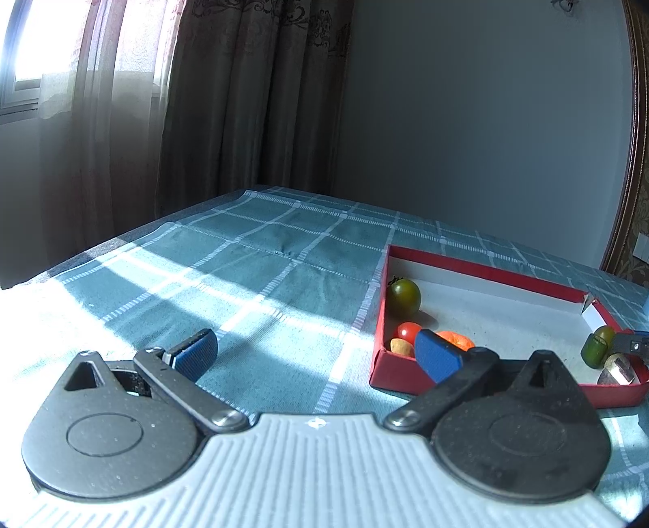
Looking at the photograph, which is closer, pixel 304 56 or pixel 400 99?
pixel 304 56

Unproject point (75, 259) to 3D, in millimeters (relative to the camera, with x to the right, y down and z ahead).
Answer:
(-281, 2, 269)

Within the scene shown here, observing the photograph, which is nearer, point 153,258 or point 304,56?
point 153,258

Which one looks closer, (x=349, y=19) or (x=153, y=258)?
(x=153, y=258)

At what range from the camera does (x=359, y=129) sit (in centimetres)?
122.3

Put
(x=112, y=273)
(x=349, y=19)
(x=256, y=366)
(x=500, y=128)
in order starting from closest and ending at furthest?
(x=256, y=366)
(x=112, y=273)
(x=500, y=128)
(x=349, y=19)

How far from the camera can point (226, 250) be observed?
0.342m

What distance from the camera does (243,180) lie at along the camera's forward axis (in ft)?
2.818

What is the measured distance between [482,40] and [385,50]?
0.426m

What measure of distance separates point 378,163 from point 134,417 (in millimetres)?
1292

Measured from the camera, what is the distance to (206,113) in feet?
2.435

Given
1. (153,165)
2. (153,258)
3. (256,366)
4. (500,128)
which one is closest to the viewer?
(256,366)

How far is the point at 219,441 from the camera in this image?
5.1 centimetres

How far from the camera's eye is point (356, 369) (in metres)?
0.202

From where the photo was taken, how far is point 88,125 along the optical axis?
47.9 centimetres

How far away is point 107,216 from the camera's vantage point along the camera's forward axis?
0.600 metres

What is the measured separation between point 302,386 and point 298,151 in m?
1.095

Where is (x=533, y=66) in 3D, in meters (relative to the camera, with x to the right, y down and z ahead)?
(0.836, -0.740, 0.760)

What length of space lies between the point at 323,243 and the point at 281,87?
72.1 centimetres

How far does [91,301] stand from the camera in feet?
0.693

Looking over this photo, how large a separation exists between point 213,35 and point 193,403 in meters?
0.922

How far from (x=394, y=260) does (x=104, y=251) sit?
0.348 meters

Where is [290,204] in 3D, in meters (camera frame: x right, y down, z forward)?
(-0.049, -0.099, 0.550)
